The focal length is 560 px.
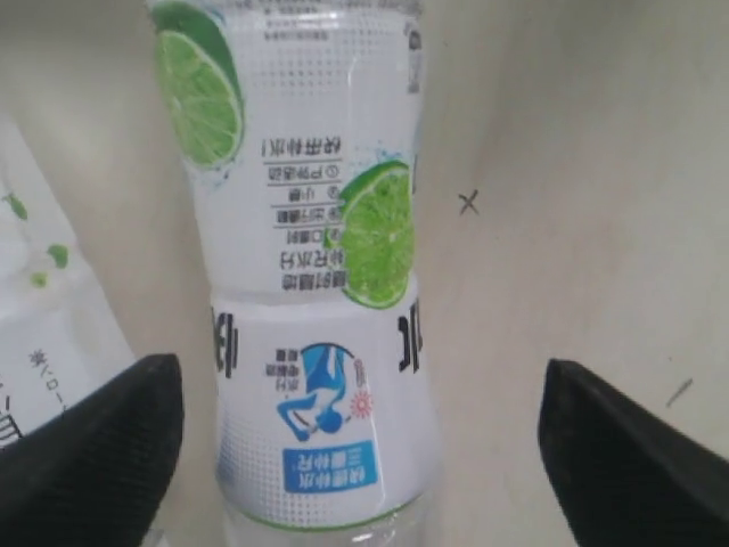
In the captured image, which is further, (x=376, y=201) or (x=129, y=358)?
(x=129, y=358)

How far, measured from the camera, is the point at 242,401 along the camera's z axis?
0.471ft

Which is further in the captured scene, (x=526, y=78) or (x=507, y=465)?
(x=507, y=465)

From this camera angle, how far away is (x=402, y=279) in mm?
147

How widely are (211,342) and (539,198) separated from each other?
5.03 inches

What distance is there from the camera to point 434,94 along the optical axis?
0.186 meters

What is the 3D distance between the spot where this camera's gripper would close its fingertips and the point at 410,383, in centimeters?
3.2

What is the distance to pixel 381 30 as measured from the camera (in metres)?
0.123

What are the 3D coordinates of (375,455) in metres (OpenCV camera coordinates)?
(0.003, 0.052, 0.142)

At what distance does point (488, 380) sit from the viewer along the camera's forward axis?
0.208 m

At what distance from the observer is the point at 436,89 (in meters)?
0.185

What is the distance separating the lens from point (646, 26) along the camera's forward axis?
18.0 cm

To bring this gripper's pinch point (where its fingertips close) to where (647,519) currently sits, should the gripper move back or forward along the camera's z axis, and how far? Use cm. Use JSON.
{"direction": "back", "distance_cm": 3.9}

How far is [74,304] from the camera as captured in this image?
16.2cm

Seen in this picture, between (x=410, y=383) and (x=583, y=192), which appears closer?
(x=410, y=383)

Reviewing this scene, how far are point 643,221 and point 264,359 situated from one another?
13.8cm

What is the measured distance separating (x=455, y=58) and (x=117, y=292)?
0.143 m

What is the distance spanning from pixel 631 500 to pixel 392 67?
0.096 meters

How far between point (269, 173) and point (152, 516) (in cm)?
7.2

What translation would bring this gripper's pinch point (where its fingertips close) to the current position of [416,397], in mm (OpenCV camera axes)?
(13, 8, 32)

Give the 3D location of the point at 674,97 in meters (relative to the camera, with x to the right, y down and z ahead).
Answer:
(0.102, -0.049, 0.185)

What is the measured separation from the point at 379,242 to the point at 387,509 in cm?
6.9

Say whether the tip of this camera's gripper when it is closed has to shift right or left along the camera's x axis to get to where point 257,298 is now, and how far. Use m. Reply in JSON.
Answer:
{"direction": "left", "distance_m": 0.027}

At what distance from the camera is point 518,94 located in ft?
0.608

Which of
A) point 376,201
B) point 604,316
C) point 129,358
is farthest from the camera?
point 604,316

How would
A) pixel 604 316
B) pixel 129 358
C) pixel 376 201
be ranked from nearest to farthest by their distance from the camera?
pixel 376 201 → pixel 129 358 → pixel 604 316

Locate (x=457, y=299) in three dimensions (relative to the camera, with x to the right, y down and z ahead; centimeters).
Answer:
(3.4, 1.8, 20.1)
